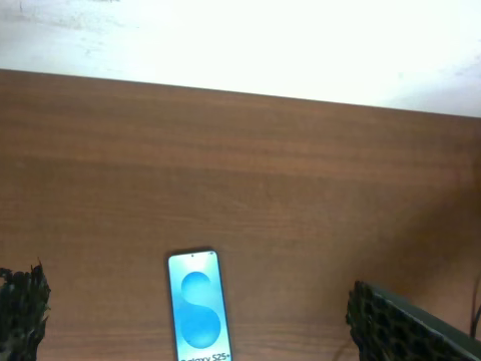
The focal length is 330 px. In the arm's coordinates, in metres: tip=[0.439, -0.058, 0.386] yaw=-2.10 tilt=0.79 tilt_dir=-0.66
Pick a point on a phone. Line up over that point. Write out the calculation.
Phone: at (201, 337)
Where the gripper would land: (167, 292)
Gap right in the image ≈ 0.050 m
Gap up in the image ≈ -0.059 m
Image right, in the arm's axes = (cos(yaw), sin(yaw)) = (cos(-2.10), sin(-2.10)) = (-0.505, -0.863)
Image up, in the arm's axes = (-sin(yaw), cos(yaw)) = (0.863, -0.505)
Move = gap right × image right + gap up × image up = 0.050 × (-0.505, -0.863) + (-0.059) × (0.863, -0.505) = (-0.076, -0.013) m
Goal = tip + move = (0.439, -0.058) + (-0.076, -0.013) = (0.363, -0.071) m
Length of the move = √((-0.076)² + (-0.013)²) = 0.077 m
Already lined up (within 0.02 m)? 0.077 ≥ 0.02, so no
